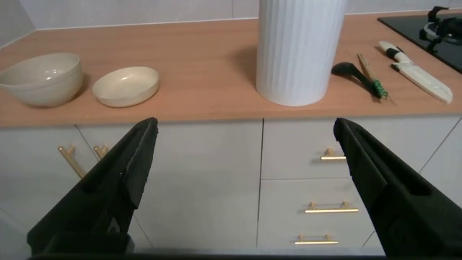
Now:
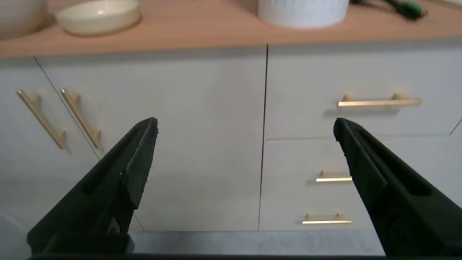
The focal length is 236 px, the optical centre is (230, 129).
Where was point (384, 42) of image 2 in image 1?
[356, 116]
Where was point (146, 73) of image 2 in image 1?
[164, 134]
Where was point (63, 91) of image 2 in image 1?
[96, 148]
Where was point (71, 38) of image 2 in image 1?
[105, 110]
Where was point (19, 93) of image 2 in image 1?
[59, 149]
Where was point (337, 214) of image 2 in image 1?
[325, 236]
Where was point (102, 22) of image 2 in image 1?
[130, 99]
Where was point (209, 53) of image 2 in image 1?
[216, 122]
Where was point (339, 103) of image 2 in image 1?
[321, 157]
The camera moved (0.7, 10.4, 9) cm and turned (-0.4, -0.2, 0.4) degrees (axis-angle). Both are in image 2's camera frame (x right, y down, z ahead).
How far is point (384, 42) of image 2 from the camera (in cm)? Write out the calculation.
In image 1: (356, 116)
Lens distortion: small
Corrected for the turn = (356, 116) rotated by (0.4, 0.2, -0.4) degrees = (357, 113)
Shift in y = 113 − 42 = 71 px
Pixels from centre = 113 − 129 = -16 px
Depth = (focal length × move down − pixels from centre × move ahead) / shift = (236 × 10.4 − (-16) × 9) / 71 = (2454.4 − (-144)) / 71 = 2598.4 / 71 = 36.6 cm
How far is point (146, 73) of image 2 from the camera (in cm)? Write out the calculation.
In image 1: (164, 134)
Lens distortion: small
Corrected for the turn = (164, 134) rotated by (0.4, 0.2, -0.4) degrees = (165, 133)
Shift in y = 133 − 73 = 60 px
Pixels from centre = 133 − 129 = 4 px
Depth = (focal length × move down − pixels from centre × move ahead) / shift = (236 × 10.4 − 4 × 9) / 60 = (2454.4 − 36) / 60 = 2418.4 / 60 = 40.3 cm
